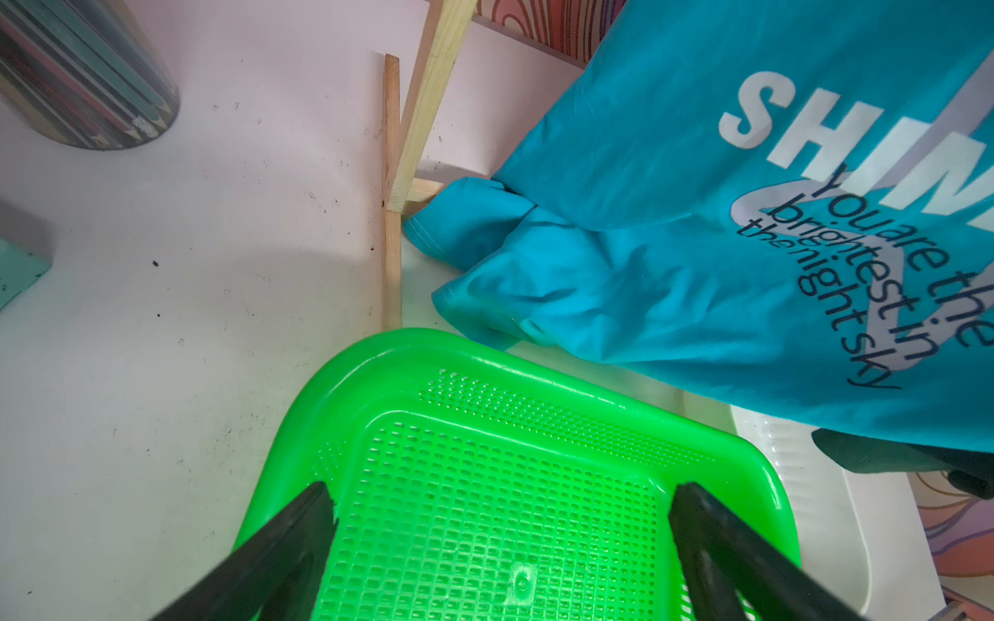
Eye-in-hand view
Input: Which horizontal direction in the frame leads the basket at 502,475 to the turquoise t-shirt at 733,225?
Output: Right.
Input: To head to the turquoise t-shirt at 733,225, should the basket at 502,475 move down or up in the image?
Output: Up.
